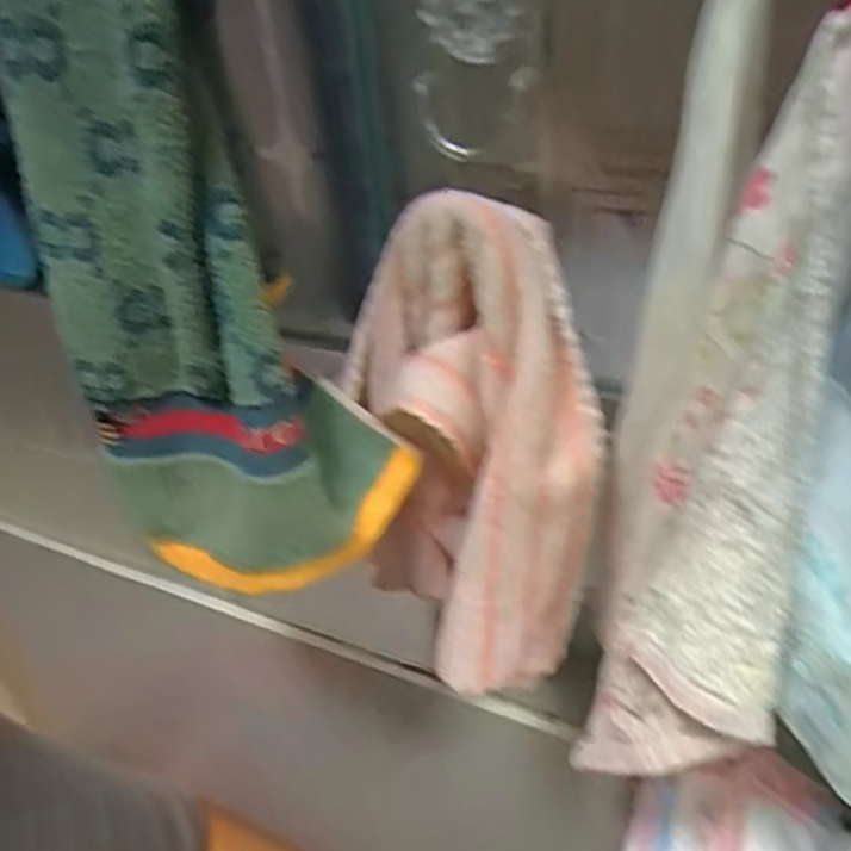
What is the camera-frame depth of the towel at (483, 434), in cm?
44.9
